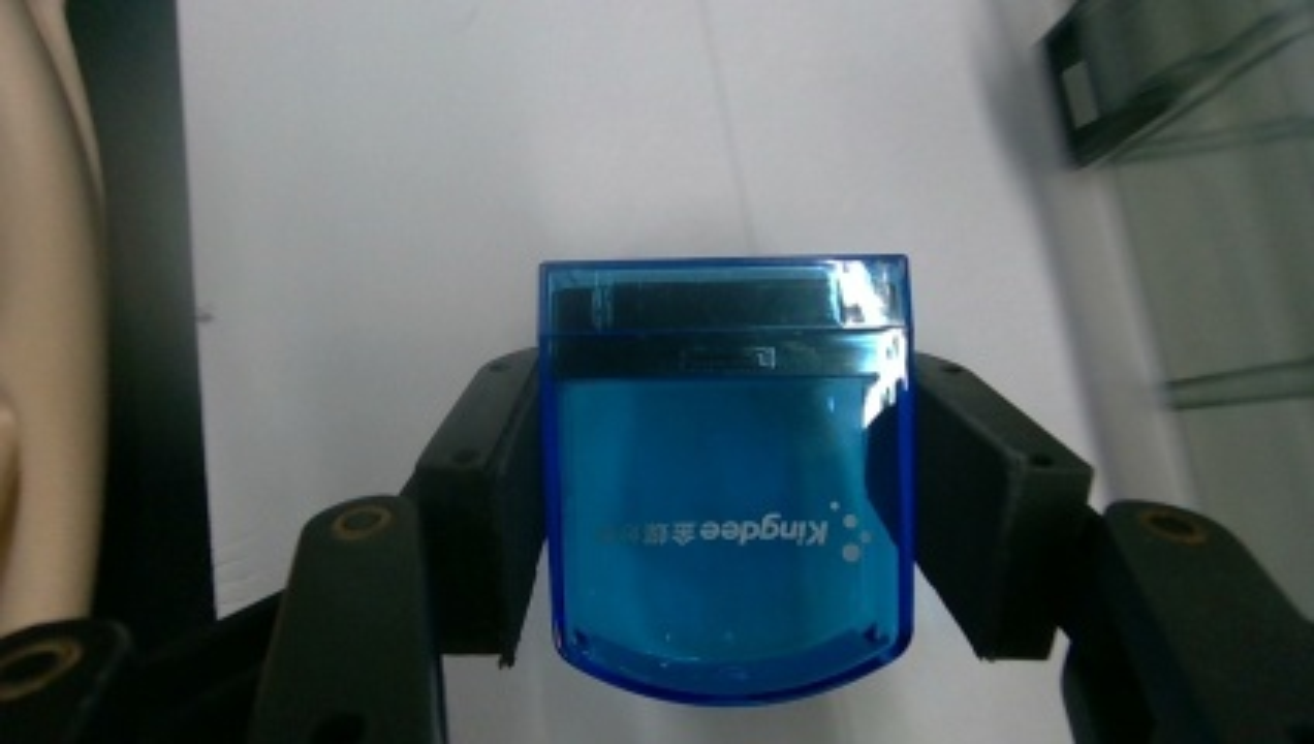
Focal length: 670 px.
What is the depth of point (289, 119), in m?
0.137
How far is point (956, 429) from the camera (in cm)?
7.7
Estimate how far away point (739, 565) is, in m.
0.076
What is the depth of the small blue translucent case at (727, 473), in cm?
7.6
